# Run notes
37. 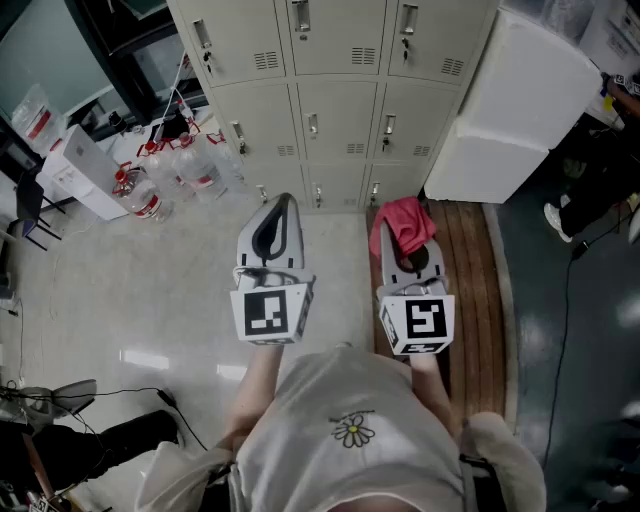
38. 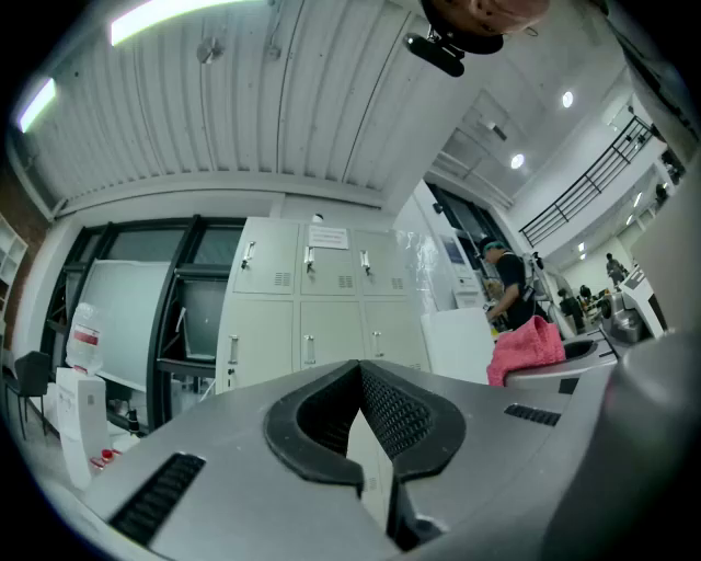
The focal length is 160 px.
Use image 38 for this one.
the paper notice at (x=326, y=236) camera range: 0.90 m
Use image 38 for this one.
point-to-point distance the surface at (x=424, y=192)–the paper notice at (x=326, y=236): 2.59 m
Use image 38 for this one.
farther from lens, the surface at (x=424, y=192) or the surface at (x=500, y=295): the surface at (x=424, y=192)
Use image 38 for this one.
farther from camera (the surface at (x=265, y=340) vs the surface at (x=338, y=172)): the surface at (x=338, y=172)
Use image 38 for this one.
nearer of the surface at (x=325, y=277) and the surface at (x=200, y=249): the surface at (x=325, y=277)
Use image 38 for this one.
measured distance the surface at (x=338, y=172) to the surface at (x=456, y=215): 3.00 m
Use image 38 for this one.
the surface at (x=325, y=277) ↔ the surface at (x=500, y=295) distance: 2.45 m
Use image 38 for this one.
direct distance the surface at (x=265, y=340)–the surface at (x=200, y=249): 1.67 m
